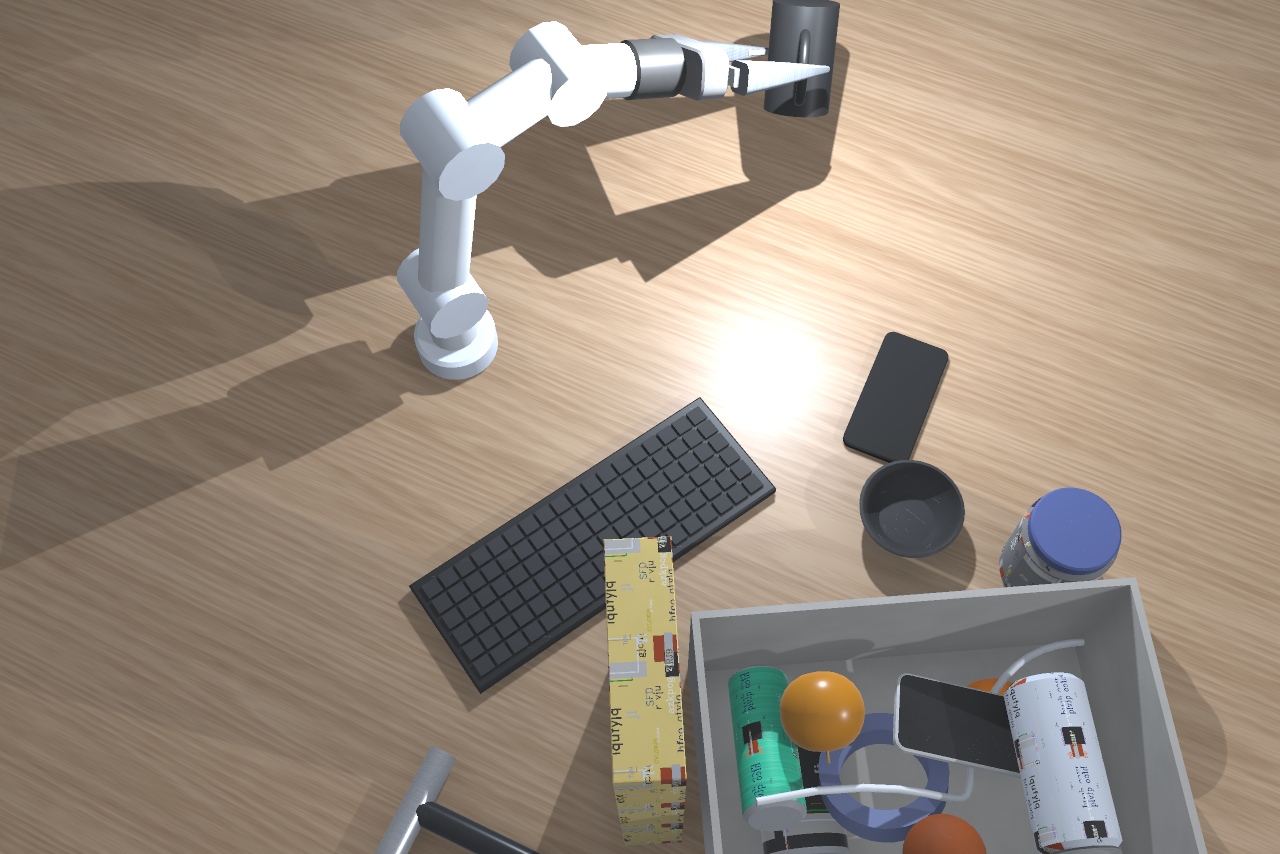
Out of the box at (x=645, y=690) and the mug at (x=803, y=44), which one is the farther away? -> The mug.
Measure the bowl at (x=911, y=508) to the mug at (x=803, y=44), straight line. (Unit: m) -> Around 0.48 m.
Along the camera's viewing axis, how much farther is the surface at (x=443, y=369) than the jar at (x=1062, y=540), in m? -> Around 0.19 m.
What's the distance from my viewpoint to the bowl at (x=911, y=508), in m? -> Around 1.30 m.
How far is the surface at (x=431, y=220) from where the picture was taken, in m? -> Around 1.18 m.
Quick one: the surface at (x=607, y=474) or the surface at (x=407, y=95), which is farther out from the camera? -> The surface at (x=407, y=95).
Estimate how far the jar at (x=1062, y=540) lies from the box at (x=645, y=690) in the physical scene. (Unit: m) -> Around 0.46 m.
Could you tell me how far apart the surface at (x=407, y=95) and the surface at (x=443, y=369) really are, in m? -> Around 0.40 m.
